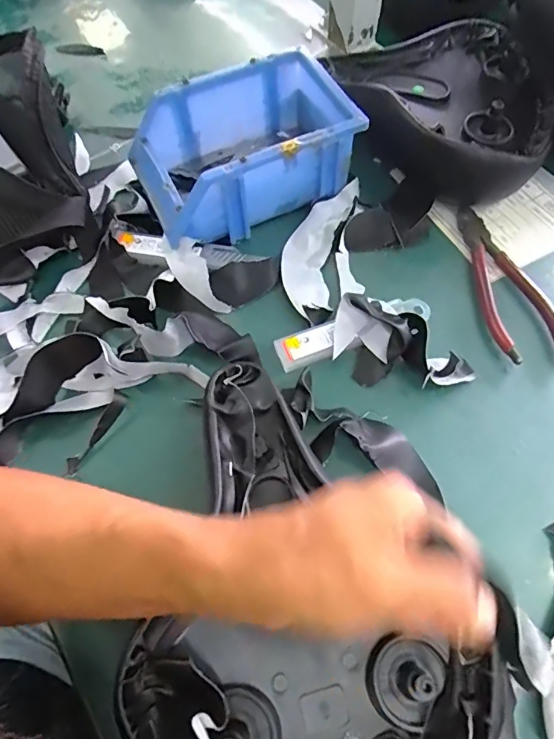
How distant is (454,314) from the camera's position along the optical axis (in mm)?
395

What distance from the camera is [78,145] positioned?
19.67 inches

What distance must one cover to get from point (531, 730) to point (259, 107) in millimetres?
514

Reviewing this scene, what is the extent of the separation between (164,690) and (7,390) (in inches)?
9.33

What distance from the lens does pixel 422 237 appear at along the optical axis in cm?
42.4

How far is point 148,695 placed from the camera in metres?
0.231

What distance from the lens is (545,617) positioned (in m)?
0.283

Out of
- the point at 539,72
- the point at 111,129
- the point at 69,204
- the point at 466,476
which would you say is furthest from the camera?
the point at 111,129

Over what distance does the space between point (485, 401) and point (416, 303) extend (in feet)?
0.305

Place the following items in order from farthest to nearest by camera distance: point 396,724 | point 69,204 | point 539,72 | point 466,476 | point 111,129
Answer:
point 111,129
point 539,72
point 69,204
point 466,476
point 396,724

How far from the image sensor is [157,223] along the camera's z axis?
16.89 inches

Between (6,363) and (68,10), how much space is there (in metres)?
0.610

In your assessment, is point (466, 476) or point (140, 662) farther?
point (466, 476)

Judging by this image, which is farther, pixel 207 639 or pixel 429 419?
pixel 429 419

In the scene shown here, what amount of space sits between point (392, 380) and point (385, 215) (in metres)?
0.157

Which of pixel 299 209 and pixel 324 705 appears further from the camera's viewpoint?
pixel 299 209

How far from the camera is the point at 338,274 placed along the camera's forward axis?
1.333 ft

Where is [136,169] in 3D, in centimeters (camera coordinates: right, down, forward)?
(-13.0, -18.4, 44.2)

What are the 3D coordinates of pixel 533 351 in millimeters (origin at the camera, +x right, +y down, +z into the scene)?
(199, -14, 373)

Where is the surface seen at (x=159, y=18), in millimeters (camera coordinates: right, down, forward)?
(-188, -560, 767)

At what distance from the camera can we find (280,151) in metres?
0.371

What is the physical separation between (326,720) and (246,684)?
0.043 m

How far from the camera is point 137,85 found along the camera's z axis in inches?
22.03
